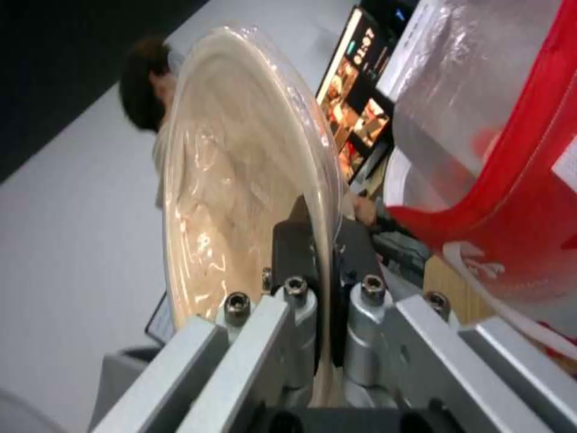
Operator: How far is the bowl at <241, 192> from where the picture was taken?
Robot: 19.3 cm
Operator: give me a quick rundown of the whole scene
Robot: A metal gripper is in the foreground, with a round beige object between its jaws and a red bag off to the right. Behind them are a lit screen and a dark-haired person against a pale background. The view is tilted, so the background looks sideways.
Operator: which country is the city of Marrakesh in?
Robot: Marrakesh is in Morocco.
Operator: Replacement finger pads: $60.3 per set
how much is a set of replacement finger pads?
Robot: $60.3 per set
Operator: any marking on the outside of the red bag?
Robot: Yes, there's a white printed graphic on its red side.
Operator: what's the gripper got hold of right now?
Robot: It's gripping the rim of a round beige dish-like object with shiny clear plastic on it.
